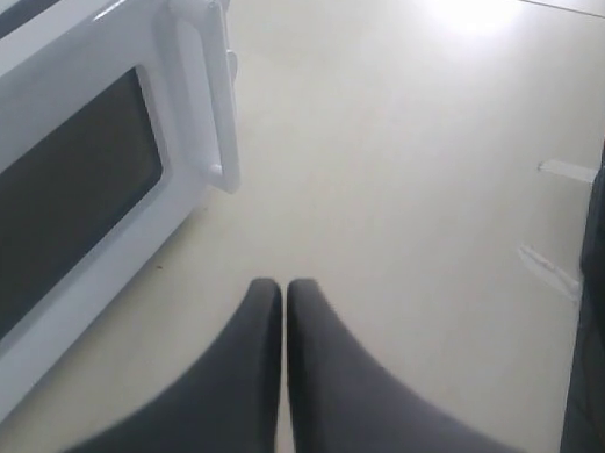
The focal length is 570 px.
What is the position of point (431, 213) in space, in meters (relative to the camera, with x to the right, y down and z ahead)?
(0.126, -0.013, 0.561)

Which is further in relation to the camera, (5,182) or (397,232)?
(397,232)

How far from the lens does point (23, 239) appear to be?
0.383 meters

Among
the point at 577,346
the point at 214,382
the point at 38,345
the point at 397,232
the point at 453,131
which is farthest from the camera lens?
the point at 453,131

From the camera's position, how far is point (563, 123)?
0.633m

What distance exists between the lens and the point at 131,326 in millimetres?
492

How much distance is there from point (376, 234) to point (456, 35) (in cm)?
33.9

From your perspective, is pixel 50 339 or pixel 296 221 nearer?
pixel 50 339

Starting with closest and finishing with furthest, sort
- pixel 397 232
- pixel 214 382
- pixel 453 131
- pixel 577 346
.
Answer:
1. pixel 214 382
2. pixel 577 346
3. pixel 397 232
4. pixel 453 131

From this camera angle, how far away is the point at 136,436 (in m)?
0.062

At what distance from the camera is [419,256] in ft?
1.744

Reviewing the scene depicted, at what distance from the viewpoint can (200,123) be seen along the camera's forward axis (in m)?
0.475

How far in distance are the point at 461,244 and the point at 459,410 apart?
0.508 feet

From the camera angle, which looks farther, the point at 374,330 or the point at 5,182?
the point at 374,330

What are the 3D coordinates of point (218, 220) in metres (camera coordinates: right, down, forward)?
(-0.082, -0.006, 0.559)

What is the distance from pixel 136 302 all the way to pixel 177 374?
0.260 feet

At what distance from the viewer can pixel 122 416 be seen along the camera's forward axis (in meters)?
0.448

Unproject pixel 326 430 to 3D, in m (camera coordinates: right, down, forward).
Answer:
(0.003, 0.022, 0.063)

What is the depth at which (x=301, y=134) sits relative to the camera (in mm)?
629

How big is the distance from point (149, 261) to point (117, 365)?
0.328ft

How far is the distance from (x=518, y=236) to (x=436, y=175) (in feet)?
0.327

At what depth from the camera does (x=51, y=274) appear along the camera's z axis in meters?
0.423

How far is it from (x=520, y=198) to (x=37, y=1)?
1.494 ft
